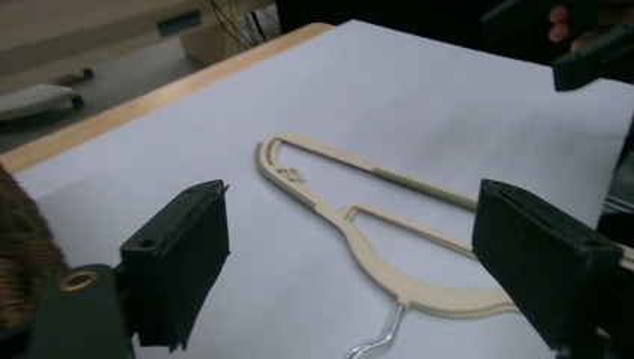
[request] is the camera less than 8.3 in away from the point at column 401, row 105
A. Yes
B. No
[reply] B. No
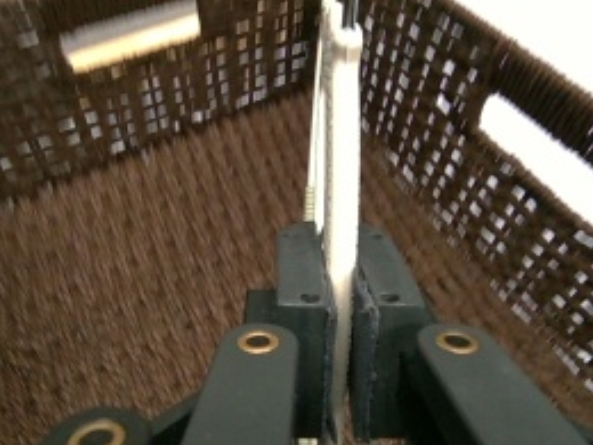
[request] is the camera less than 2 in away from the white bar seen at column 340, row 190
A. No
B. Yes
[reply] A. No
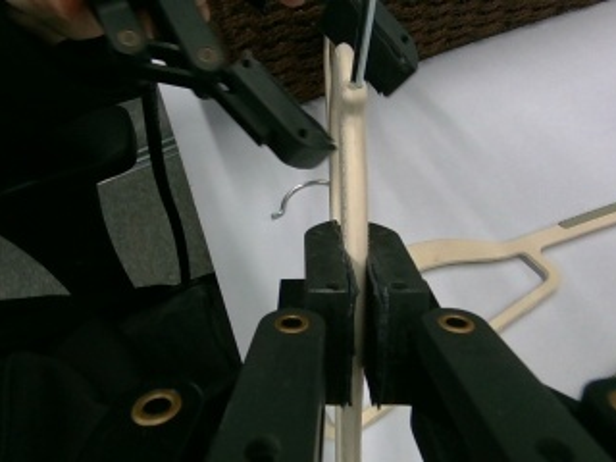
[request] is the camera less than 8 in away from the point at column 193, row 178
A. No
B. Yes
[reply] A. No
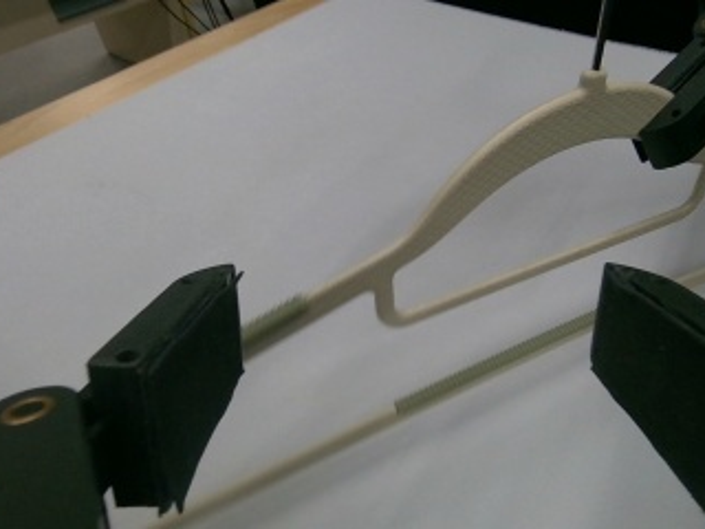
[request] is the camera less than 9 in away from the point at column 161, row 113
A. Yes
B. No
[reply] B. No
